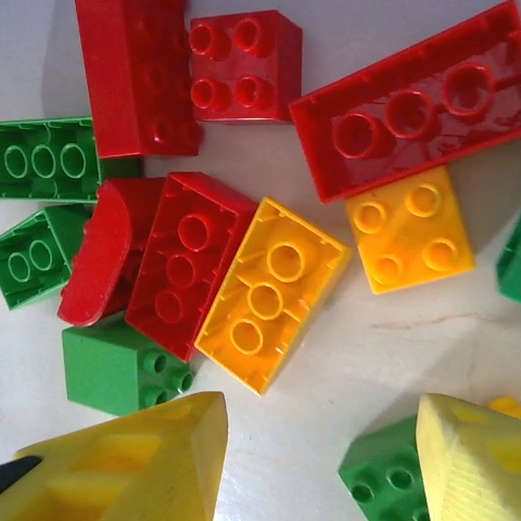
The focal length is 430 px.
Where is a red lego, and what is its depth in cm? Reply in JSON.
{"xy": [457, 94], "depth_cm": 11.1}
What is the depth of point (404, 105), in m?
0.116
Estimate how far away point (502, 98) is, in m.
0.108
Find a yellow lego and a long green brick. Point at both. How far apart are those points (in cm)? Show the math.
Yellow lego: at (289, 265), depth ≈ 14.0 cm
Long green brick: at (40, 160), depth ≈ 16.9 cm
Gap in the image plane ≈ 11.0 cm
Depth gap = 16.9 - 14.0 = 2.9 cm
Straight-line distance = √(gap in the image plane² + depth gap²) = √(11.0² + 2.9²) = 11.4 cm
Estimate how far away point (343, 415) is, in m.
0.167
